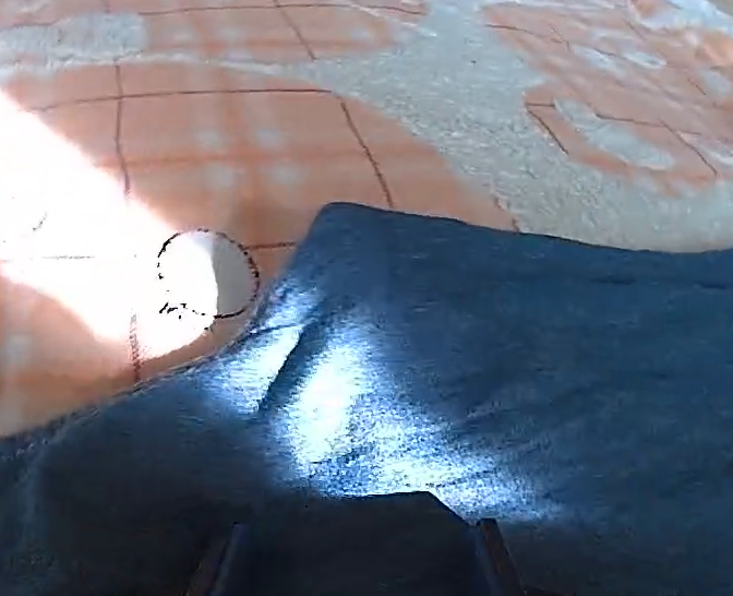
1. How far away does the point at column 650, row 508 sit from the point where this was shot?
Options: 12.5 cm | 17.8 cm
12.5 cm
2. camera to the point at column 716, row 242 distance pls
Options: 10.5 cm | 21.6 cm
21.6 cm
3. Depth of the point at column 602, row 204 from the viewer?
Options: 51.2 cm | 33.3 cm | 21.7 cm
21.7 cm
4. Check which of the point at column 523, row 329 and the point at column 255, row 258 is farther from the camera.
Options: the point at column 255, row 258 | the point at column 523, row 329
the point at column 255, row 258
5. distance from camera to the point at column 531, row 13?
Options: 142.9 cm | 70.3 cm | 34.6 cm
34.6 cm
